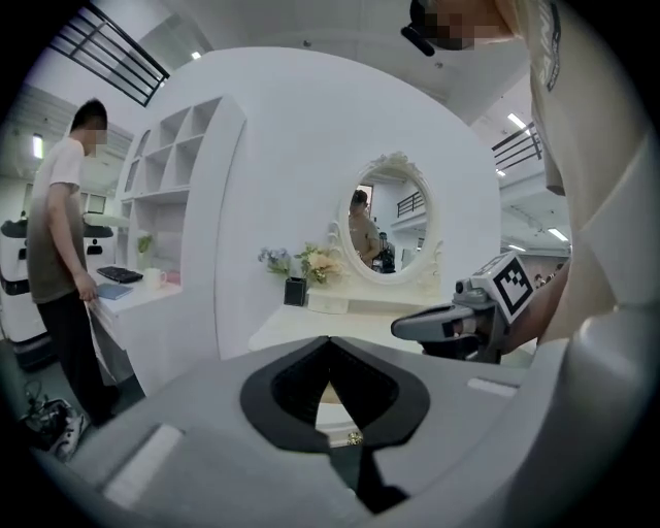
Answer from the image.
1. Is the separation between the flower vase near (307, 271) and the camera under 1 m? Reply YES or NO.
YES
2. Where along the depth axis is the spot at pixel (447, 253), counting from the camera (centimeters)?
Approximately 80.8 cm
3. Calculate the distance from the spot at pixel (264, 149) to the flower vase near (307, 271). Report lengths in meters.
Approximately 0.872 m
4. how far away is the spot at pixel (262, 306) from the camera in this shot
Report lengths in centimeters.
Approximately 87.1 cm
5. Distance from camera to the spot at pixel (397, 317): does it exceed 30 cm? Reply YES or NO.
YES
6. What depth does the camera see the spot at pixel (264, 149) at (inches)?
Approximately 33.6 in
